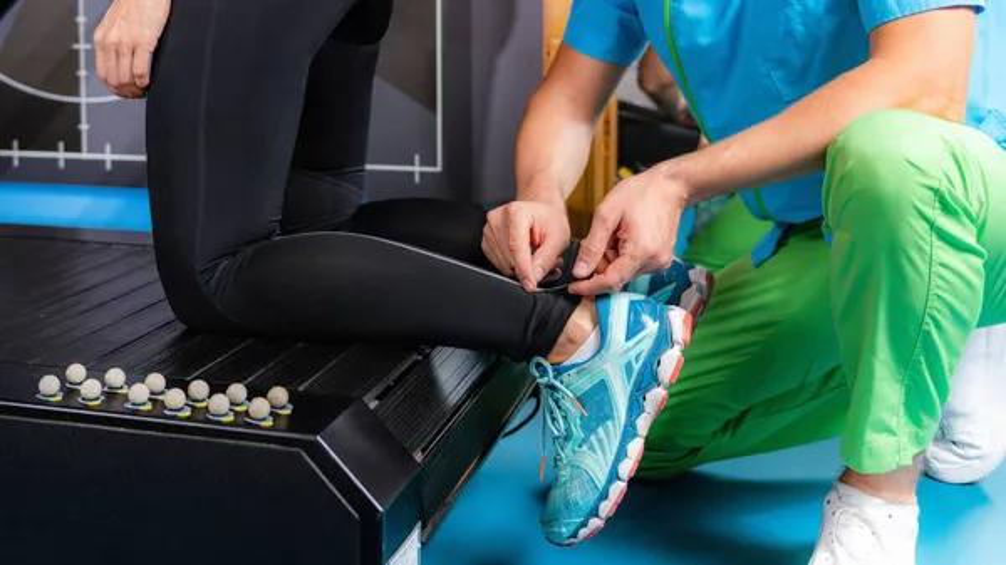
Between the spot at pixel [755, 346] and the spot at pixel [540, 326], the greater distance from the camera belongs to the spot at pixel [755, 346].
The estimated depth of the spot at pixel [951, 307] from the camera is 151 cm.
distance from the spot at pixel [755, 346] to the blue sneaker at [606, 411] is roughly 37 cm
